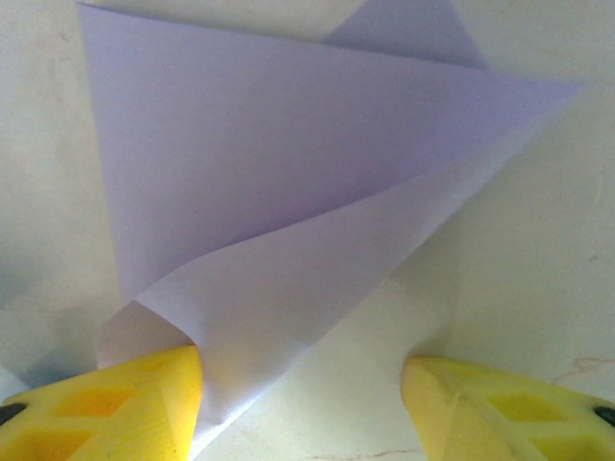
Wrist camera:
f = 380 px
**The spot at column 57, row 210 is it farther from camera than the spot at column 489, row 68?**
Yep

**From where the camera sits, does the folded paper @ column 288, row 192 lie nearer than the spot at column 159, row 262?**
Yep

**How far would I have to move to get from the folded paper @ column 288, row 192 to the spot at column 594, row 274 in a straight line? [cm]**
5.6 centimetres

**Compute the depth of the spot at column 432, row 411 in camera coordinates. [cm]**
8.1 centimetres

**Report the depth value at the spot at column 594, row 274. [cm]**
6.5 centimetres

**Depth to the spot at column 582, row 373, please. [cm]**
7.4 centimetres

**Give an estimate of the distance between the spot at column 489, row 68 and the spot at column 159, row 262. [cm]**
8.5 centimetres

